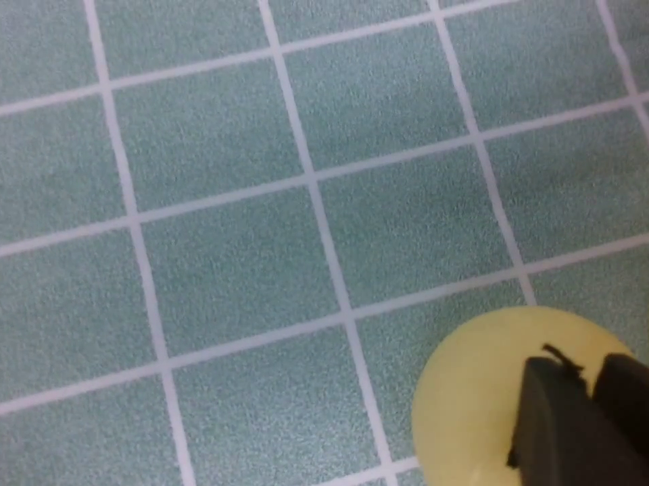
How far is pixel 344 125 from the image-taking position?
0.171 m

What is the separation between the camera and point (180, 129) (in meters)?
0.170

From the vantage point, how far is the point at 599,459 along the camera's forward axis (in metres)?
0.084

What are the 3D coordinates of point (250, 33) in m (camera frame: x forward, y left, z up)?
(0.177, 0.021, 0.060)

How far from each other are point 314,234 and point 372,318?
1.08 inches

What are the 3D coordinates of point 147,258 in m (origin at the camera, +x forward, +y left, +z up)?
(0.162, 0.047, -0.004)

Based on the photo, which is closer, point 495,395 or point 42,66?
point 495,395

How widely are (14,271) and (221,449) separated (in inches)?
2.79

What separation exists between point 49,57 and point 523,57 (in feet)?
0.441

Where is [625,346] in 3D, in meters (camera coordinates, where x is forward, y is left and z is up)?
(0.147, -0.073, -0.025)

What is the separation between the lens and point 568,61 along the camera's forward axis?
176 millimetres

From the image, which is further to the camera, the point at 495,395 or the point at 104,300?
the point at 104,300

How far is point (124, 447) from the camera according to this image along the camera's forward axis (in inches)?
5.97

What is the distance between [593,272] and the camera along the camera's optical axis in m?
0.163

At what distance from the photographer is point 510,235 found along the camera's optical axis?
0.165 metres

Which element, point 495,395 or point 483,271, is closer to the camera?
point 495,395

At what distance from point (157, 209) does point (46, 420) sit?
0.059 meters

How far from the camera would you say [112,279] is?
0.527 feet

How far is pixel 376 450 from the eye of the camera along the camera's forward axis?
0.498ft

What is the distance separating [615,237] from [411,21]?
84 millimetres

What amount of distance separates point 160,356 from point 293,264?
4.1 centimetres
